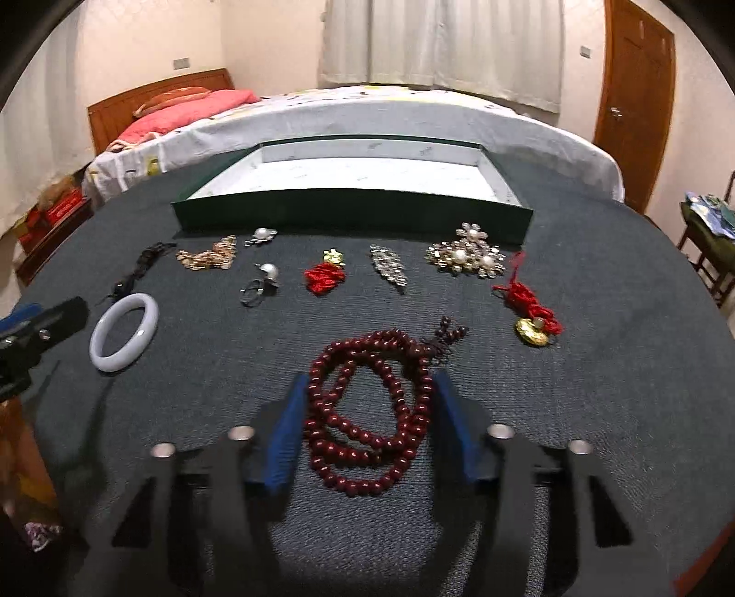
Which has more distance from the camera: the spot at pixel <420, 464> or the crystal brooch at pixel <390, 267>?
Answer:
The crystal brooch at pixel <390, 267>
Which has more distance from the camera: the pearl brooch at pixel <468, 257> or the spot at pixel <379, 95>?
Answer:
The spot at pixel <379, 95>
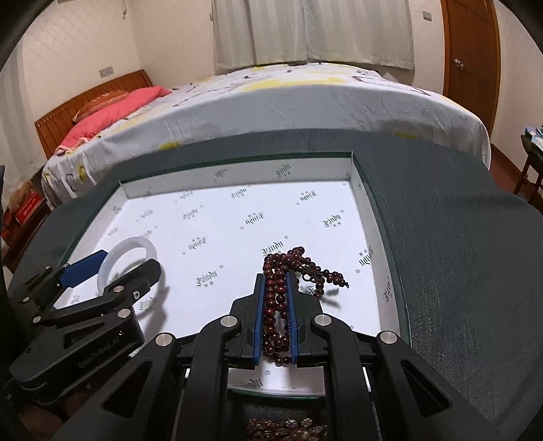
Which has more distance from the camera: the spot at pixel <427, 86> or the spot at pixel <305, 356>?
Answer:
The spot at pixel <427, 86>
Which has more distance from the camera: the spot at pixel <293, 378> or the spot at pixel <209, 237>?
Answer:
The spot at pixel <209, 237>
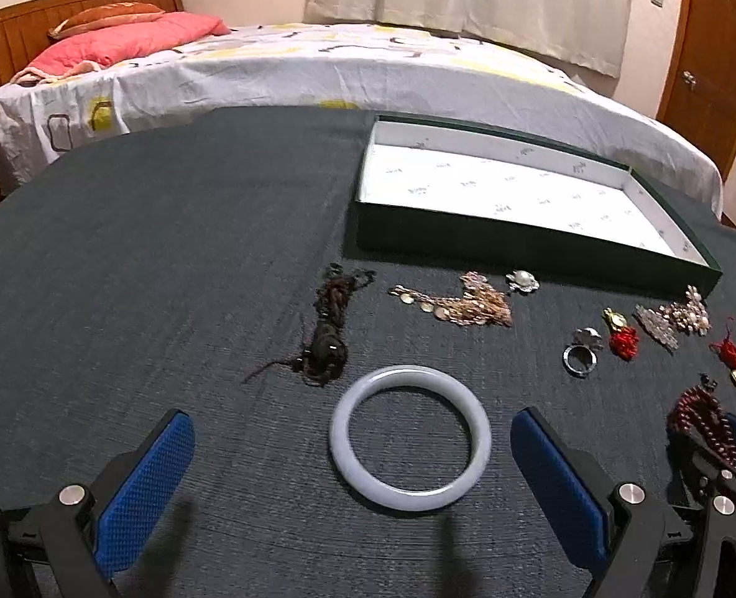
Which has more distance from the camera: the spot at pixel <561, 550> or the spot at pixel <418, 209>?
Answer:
The spot at pixel <418, 209>
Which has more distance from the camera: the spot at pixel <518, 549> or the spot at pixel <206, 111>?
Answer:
The spot at pixel <206, 111>
